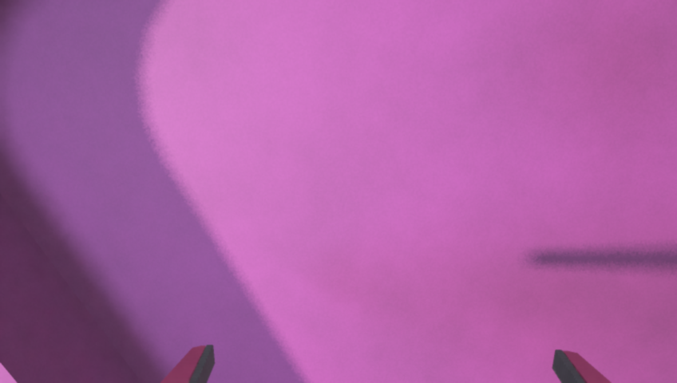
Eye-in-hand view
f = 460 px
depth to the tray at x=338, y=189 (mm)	170
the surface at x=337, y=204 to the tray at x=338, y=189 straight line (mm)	6
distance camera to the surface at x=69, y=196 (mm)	174
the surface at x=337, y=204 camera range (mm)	171
